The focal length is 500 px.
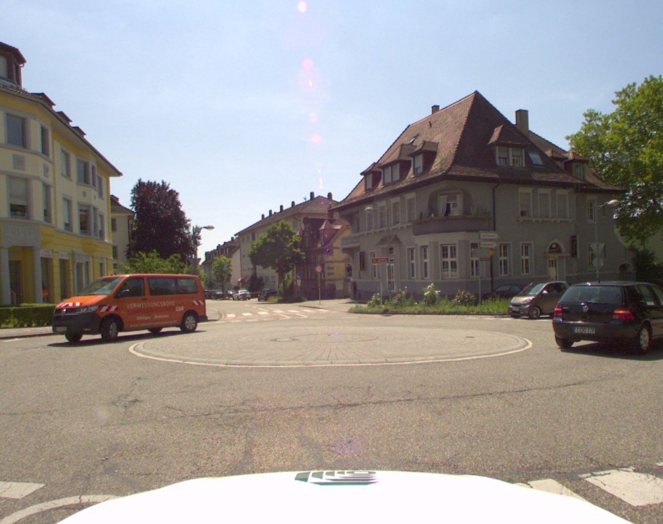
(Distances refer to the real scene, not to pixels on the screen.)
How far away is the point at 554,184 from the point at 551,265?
5.65 m

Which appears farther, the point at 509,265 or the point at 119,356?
the point at 509,265

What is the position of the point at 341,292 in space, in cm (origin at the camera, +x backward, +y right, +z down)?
(-4950, 105, 303)

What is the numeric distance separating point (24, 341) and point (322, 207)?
2448 inches

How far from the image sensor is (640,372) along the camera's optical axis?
25.6ft

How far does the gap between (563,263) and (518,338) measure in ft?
87.3

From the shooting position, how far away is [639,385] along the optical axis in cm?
683

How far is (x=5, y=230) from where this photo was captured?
2391 cm

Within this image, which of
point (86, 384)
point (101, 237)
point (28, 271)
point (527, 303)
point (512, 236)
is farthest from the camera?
point (101, 237)

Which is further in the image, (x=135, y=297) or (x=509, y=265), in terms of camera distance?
(x=509, y=265)

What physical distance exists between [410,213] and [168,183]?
32.6 m

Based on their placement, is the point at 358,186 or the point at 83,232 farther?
the point at 358,186

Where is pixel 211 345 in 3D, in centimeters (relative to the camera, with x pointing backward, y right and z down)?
(-1163, -281, 196)

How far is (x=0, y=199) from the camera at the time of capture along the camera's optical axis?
23826 millimetres

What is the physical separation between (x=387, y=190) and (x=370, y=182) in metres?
5.48

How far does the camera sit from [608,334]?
9.40 meters

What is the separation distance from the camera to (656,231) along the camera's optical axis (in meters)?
48.4

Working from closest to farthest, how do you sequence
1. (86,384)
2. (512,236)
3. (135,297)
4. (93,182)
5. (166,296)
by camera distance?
(86,384) → (135,297) → (166,296) → (512,236) → (93,182)

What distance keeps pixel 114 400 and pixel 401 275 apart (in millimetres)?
31385

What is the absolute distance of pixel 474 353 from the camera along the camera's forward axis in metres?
9.54

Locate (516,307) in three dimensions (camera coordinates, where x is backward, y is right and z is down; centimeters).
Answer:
(-2101, 786, 190)

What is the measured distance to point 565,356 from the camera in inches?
369

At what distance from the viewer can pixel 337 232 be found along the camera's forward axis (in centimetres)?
5403
